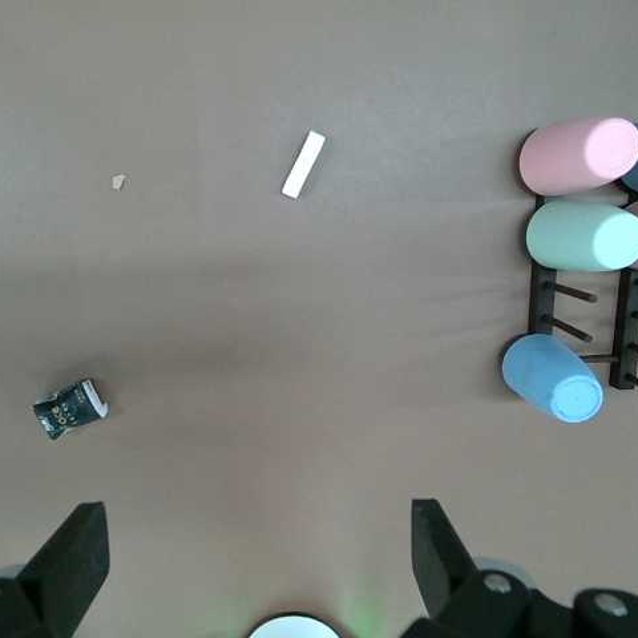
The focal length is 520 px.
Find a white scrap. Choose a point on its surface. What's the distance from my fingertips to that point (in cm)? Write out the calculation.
Where the fingertips would meet: at (260, 508), depth ≈ 16.4 cm
White scrap: at (315, 140), depth ≈ 56.4 cm
Forward = object depth − fingertip depth = 56.4 − 16.4 = 40.0 cm
Right of the fingertips ≈ 3.4 cm
Down from the fingertips ≈ -25.8 cm
Total distance = √(forward² + right² + down²) = √(40.0² + 3.4² + (-25.8)²) = 47.7 cm
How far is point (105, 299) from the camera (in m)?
0.617
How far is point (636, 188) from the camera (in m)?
0.552
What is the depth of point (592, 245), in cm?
47.6
